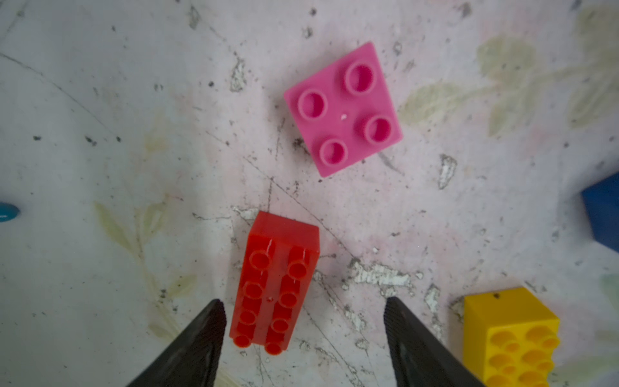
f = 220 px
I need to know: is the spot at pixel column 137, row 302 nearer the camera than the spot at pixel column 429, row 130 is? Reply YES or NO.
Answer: NO.
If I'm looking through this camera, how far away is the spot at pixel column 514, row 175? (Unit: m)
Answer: 0.098
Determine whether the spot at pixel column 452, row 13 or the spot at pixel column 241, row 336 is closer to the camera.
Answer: spot at pixel column 452, row 13
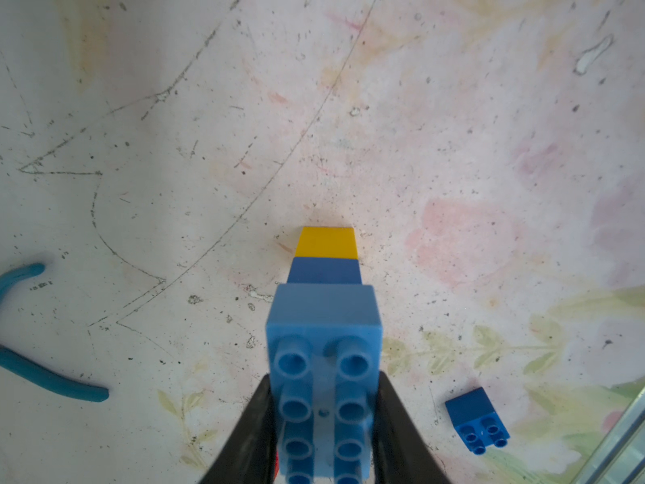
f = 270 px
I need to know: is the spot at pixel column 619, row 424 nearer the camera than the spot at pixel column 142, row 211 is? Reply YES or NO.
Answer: NO.
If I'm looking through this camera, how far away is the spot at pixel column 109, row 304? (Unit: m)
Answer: 0.197
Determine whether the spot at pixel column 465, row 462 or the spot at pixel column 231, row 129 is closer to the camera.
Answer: spot at pixel column 231, row 129
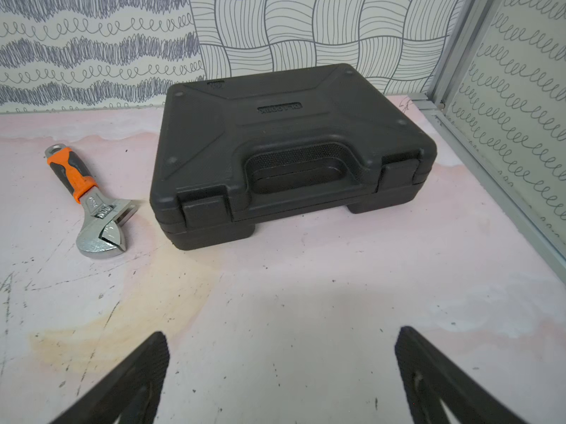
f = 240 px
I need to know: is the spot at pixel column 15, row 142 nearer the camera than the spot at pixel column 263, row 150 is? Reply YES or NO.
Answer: NO.
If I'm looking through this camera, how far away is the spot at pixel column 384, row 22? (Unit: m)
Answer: 0.340
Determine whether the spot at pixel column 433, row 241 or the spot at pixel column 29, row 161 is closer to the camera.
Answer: spot at pixel column 433, row 241
